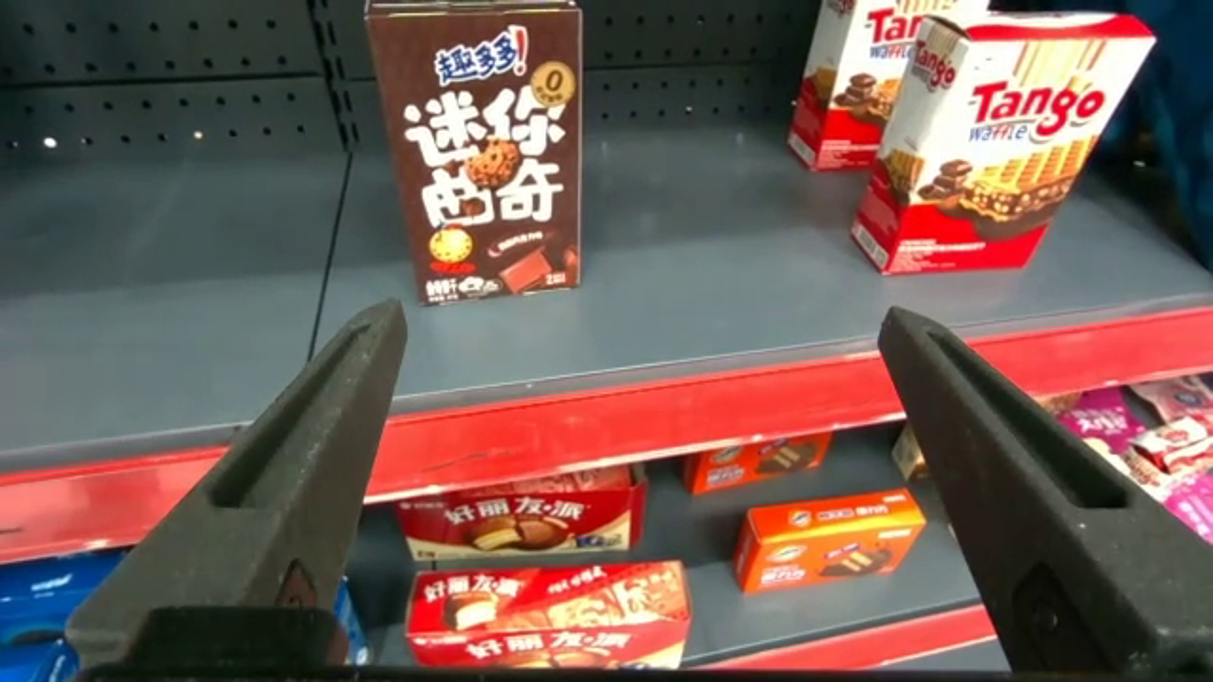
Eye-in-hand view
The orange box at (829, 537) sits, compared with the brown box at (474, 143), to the right in the photo.
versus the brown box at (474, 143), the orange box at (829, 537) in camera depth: farther
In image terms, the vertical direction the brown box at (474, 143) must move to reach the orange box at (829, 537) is down.
